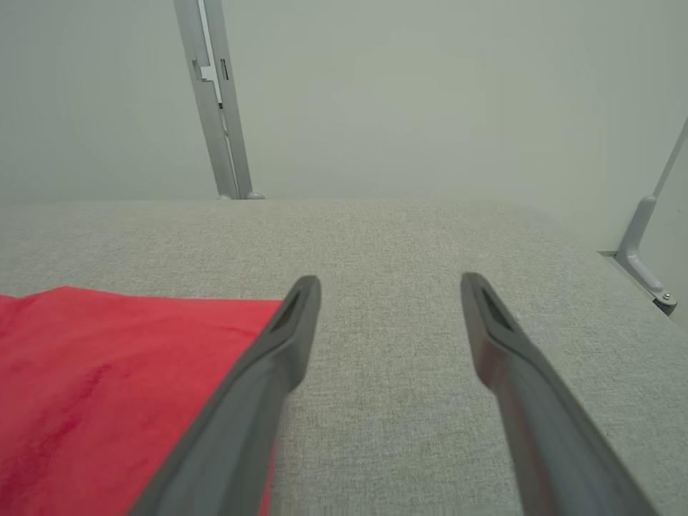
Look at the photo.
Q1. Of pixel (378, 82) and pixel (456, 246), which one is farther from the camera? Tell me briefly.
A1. Pixel (378, 82) is more distant.

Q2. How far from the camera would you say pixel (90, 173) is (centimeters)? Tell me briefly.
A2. Its depth is about 77.5 cm.

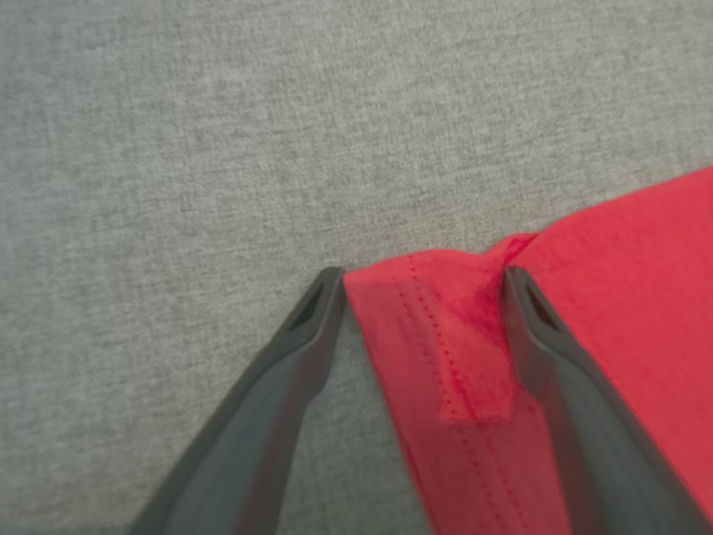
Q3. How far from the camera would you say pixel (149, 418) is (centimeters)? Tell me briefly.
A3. Its depth is about 9.2 cm.

